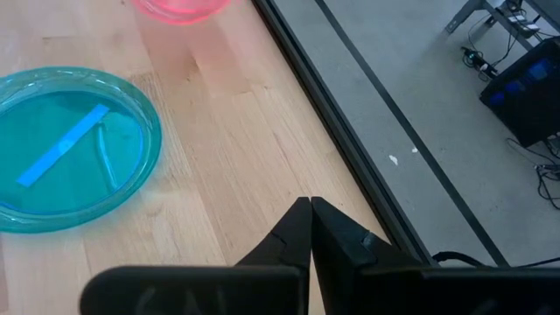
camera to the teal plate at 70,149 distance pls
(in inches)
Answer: Approx. 9.7 in.
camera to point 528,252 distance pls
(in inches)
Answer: Approx. 60.0 in.
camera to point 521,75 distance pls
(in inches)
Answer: Approx. 71.7 in.
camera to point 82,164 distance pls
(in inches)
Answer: Approx. 9.6 in.
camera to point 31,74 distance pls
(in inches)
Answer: Approx. 10.2 in.
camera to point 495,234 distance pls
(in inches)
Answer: Approx. 59.9 in.
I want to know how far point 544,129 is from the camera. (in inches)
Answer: Approx. 70.3 in.
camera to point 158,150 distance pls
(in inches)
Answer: Approx. 10.4 in.
